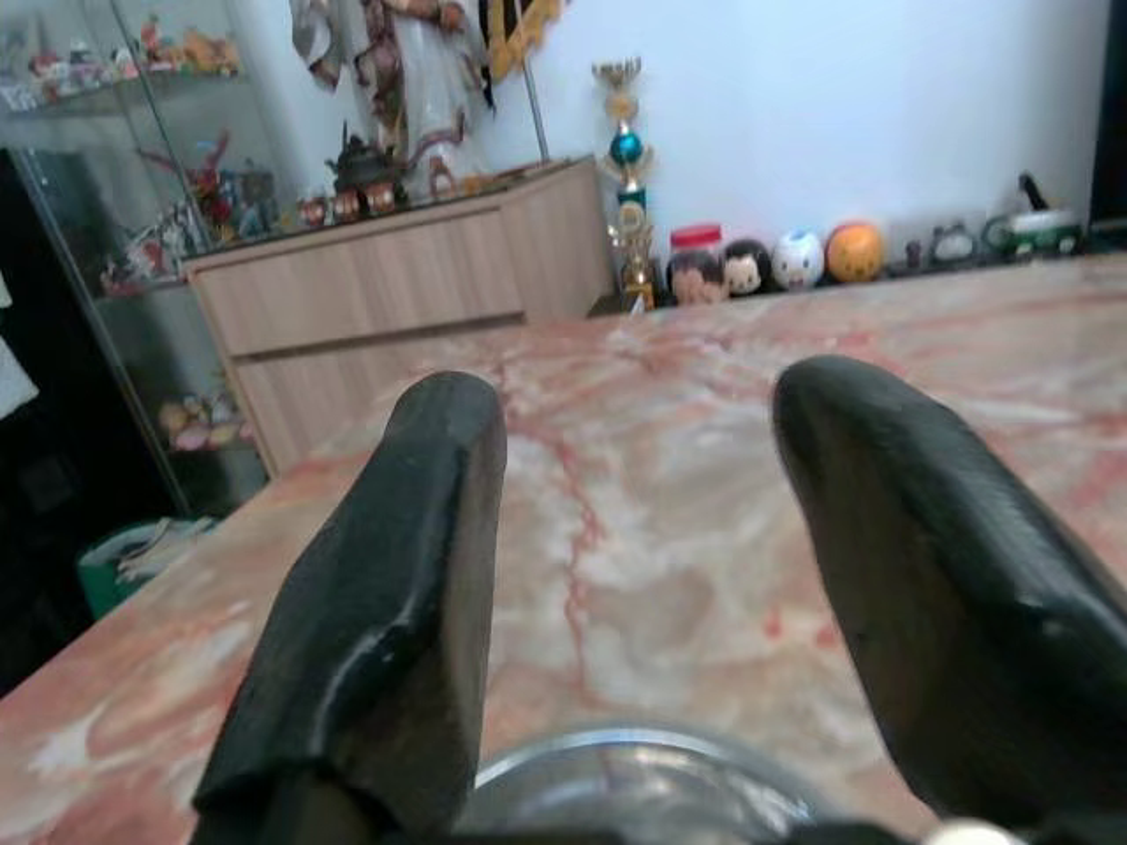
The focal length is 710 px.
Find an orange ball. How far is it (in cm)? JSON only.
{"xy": [854, 254], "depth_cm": 132.1}
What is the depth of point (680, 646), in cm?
33.0
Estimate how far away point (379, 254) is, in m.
1.050
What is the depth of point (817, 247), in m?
1.349
